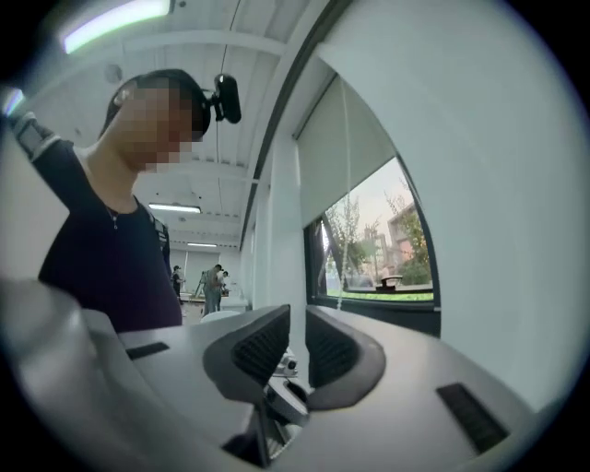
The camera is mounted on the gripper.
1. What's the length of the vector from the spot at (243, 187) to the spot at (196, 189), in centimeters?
100.2cm
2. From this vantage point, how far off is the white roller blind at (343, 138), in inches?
24.0in
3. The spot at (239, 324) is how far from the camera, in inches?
2.7in
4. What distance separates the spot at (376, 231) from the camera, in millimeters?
667mm
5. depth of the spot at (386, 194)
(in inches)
23.2in
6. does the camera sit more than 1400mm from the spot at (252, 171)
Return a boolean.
True
